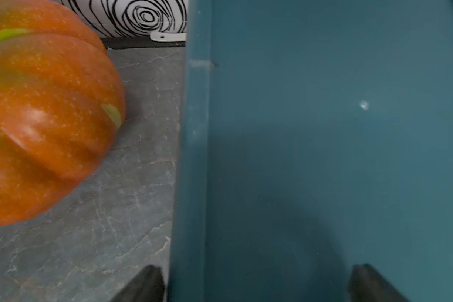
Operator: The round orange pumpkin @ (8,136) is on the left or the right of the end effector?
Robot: left
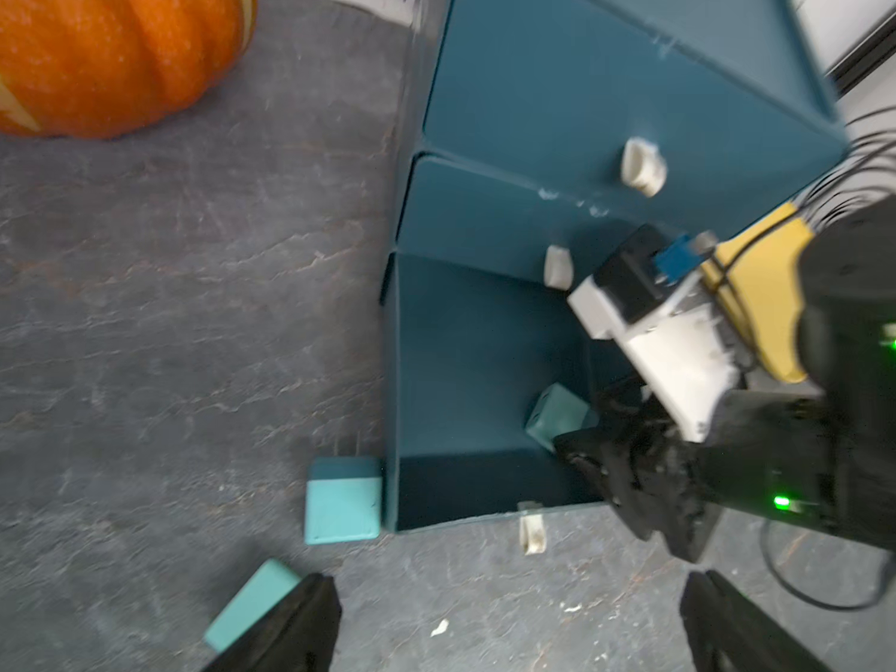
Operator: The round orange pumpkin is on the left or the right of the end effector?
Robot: left
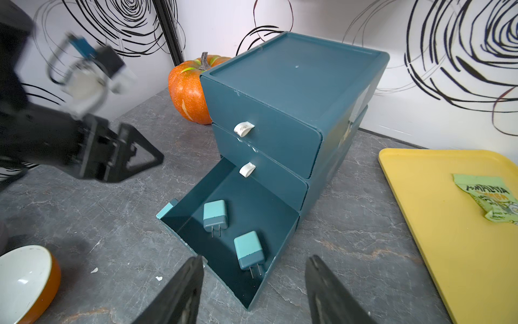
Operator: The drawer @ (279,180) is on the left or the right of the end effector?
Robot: right
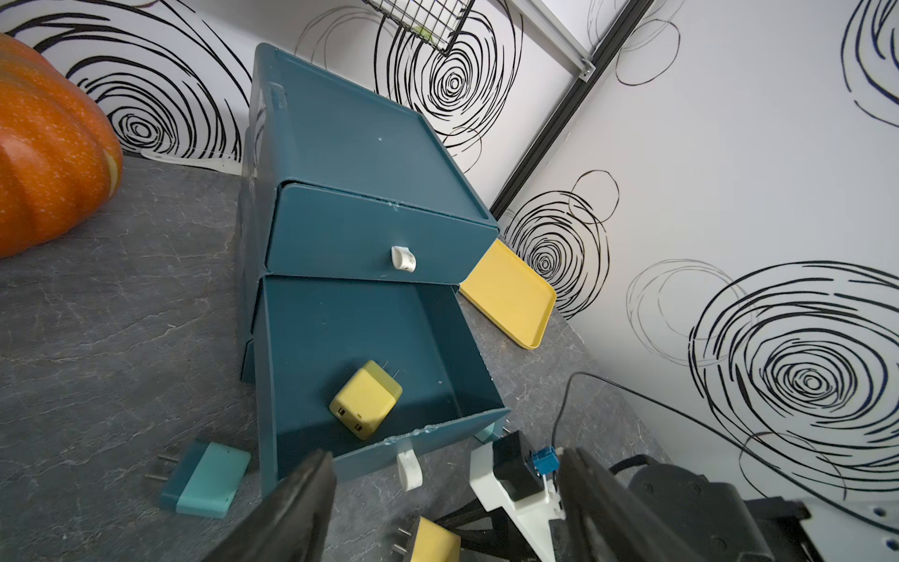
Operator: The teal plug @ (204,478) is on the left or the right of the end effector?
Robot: left
